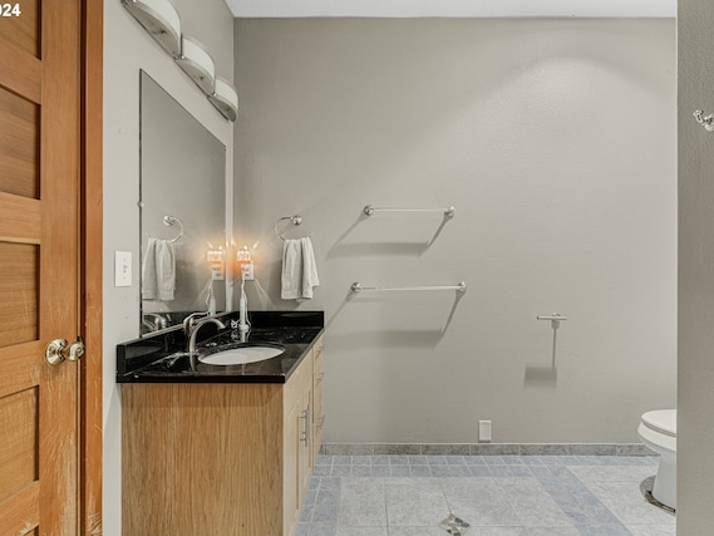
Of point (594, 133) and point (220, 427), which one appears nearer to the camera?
point (220, 427)

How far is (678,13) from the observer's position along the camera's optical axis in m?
1.19

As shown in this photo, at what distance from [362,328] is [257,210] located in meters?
0.99

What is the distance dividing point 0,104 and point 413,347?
88.4 inches

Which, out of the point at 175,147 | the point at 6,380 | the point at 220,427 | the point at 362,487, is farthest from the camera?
the point at 362,487

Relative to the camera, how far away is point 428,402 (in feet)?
8.85

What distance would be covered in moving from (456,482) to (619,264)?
1.67 m

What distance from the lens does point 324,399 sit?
106 inches

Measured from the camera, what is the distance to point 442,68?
2693 mm

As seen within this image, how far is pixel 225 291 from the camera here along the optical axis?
8.49 feet

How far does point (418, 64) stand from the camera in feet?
8.85

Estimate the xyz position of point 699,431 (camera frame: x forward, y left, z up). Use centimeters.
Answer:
(109, -88, -42)

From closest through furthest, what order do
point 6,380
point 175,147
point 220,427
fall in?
point 6,380, point 220,427, point 175,147

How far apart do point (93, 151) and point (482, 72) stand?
2.27m

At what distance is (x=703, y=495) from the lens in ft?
3.53

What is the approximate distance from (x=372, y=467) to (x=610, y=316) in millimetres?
1752

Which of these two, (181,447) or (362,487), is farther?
(362,487)

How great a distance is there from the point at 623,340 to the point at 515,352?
691 mm

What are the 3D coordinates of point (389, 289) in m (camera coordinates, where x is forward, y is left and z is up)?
(2.66, -0.20, -0.13)

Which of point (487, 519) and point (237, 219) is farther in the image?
point (237, 219)

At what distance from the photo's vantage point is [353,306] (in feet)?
8.89

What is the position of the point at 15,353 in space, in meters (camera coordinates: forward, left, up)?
(1.07, 0.84, -0.21)

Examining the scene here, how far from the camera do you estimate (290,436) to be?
160 centimetres
